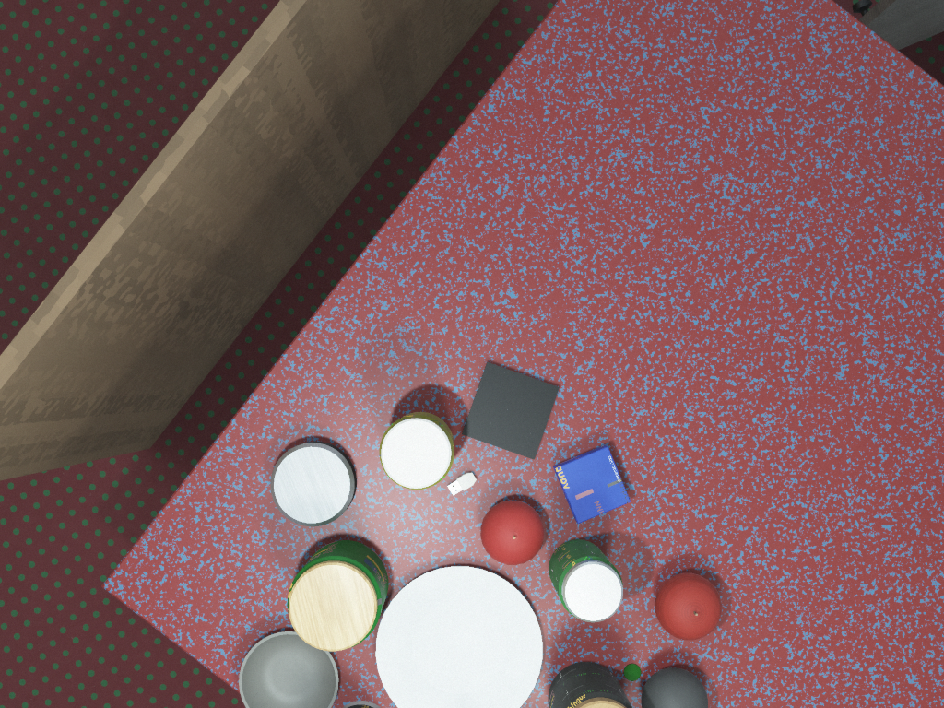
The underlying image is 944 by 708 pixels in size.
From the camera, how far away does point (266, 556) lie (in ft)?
3.917

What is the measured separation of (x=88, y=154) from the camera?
1940 millimetres

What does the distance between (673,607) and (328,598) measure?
342mm

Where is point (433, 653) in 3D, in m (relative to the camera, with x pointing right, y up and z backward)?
(-0.040, -0.309, -1.190)

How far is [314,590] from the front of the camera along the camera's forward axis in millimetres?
1062

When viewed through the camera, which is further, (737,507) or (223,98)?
(737,507)

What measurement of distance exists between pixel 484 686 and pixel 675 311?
437 millimetres

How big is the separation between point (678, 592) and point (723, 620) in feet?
0.288

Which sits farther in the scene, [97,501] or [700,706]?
[97,501]

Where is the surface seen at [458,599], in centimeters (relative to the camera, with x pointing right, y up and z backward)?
(-1.4, -25.4, -119.1)

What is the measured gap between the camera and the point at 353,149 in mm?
1742

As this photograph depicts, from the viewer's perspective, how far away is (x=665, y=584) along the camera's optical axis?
1.163 m

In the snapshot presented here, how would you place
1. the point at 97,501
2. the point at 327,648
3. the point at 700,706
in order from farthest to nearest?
the point at 97,501 → the point at 700,706 → the point at 327,648

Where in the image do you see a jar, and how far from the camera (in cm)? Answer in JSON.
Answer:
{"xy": [417, 451], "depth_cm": 107.0}

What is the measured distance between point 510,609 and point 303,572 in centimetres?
23.1

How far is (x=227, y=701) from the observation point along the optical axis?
1.921 meters

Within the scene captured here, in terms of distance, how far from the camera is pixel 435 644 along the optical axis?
1190 mm

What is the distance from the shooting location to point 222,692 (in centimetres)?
192.1
